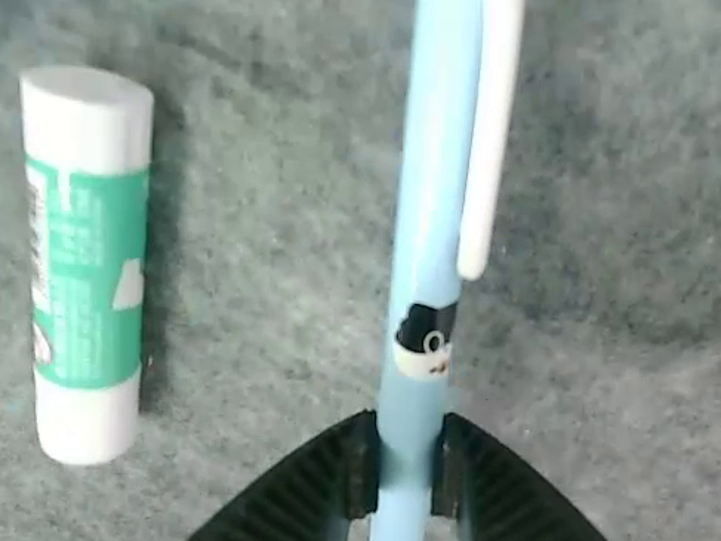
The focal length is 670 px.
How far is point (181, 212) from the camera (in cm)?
14.1
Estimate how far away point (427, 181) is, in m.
0.102
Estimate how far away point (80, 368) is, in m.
0.144
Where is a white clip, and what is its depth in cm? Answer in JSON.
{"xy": [484, 184], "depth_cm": 10.2}
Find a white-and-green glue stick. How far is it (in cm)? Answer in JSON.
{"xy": [86, 263], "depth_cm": 13.2}
